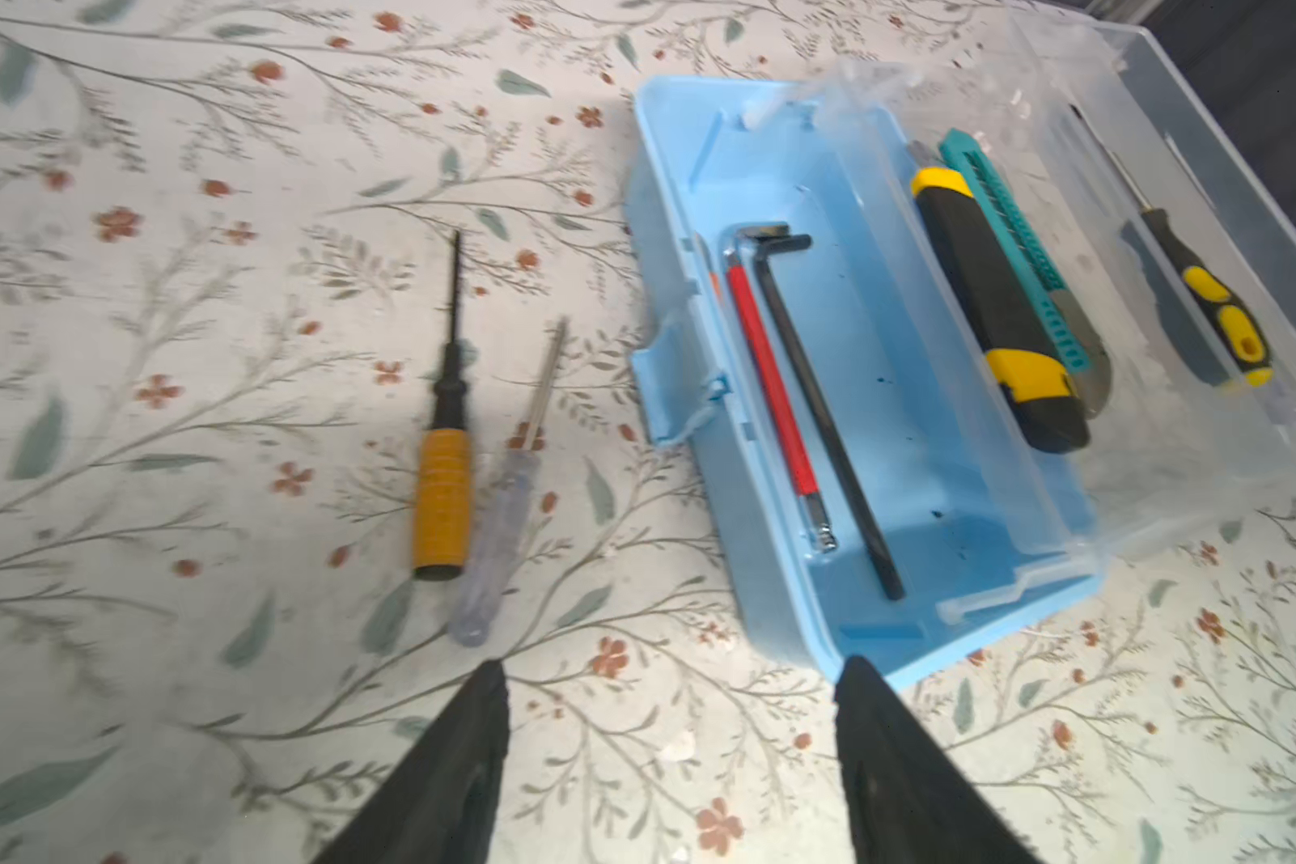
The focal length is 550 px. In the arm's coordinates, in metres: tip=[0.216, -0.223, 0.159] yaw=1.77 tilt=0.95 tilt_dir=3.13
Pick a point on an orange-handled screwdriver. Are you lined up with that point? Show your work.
Orange-handled screwdriver: pixel (442, 498)
Going straight down, the gripper lands at: (562, 678)
Error right in the picture: about -0.054 m
Error up in the picture: about 0.060 m
Picture right, in the arm's axes = (cos(yaw), sin(yaw)) = (cos(1.77), sin(1.77)) = (-0.198, 0.980)
Picture up, in the arm's axes = (-sin(yaw), cos(yaw)) = (-0.980, -0.198)
Move = error right * picture right + error up * picture up = -0.054 * (-0.198, 0.980) + 0.060 * (-0.980, -0.198) = (-0.048, -0.065) m
Target = tip + move = (0.216, -0.223) + (-0.048, -0.065) = (0.168, -0.288) m
Distance to move = sqrt((-0.048)^2 + (-0.065)^2) = 0.081 m
Lined up (within 0.02 m)? 0.081 >= 0.02, so no
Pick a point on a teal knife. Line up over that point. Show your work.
Teal knife: pixel (1020, 230)
Going straight down, the gripper lands at: (562, 678)
Error right in the picture: about 0.210 m
Error up in the picture: about 0.193 m
Picture right, in the arm's axes = (cos(yaw), sin(yaw)) = (cos(1.77), sin(1.77)) = (-0.198, 0.980)
Picture up, in the arm's axes = (-sin(yaw), cos(yaw)) = (-0.980, -0.198)
Move = error right * picture right + error up * picture up = 0.210 * (-0.198, 0.980) + 0.193 * (-0.980, -0.198) = (-0.231, 0.168) m
Target = tip + move = (0.216, -0.223) + (-0.231, 0.168) = (-0.015, -0.055) m
Distance to move = sqrt((-0.231)^2 + 0.168^2) = 0.286 m
Lined up before the move (within 0.02 m)? 0.286 >= 0.02, so no
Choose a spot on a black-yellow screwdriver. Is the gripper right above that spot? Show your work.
Black-yellow screwdriver: pixel (1213, 296)
Going straight down, the gripper lands at: (562, 678)
Error right in the picture: about 0.243 m
Error up in the picture: about 0.132 m
Picture right, in the arm's axes = (cos(yaw), sin(yaw)) = (cos(1.77), sin(1.77)) = (-0.198, 0.980)
Picture up, in the arm's axes = (-sin(yaw), cos(yaw)) = (-0.980, -0.198)
Move = error right * picture right + error up * picture up = 0.243 * (-0.198, 0.980) + 0.132 * (-0.980, -0.198) = (-0.177, 0.212) m
Target = tip + move = (0.216, -0.223) + (-0.177, 0.212) = (0.039, -0.011) m
Distance to move = sqrt((-0.177)^2 + 0.212^2) = 0.276 m
Lined up (within 0.02 m)? 0.276 >= 0.02, so no
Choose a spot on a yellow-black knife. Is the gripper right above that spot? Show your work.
Yellow-black knife: pixel (994, 315)
Going straight down, the gripper lands at: (562, 678)
Error right in the picture: about 0.169 m
Error up in the picture: about 0.134 m
Picture right, in the arm's axes = (cos(yaw), sin(yaw)) = (cos(1.77), sin(1.77)) = (-0.198, 0.980)
Picture up, in the arm's axes = (-sin(yaw), cos(yaw)) = (-0.980, -0.198)
Move = error right * picture right + error up * picture up = 0.169 * (-0.198, 0.980) + 0.134 * (-0.980, -0.198) = (-0.165, 0.139) m
Target = tip + move = (0.216, -0.223) + (-0.165, 0.139) = (0.051, -0.084) m
Distance to move = sqrt((-0.165)^2 + 0.139^2) = 0.216 m
Lined up (within 0.02 m)? 0.216 >= 0.02, so no
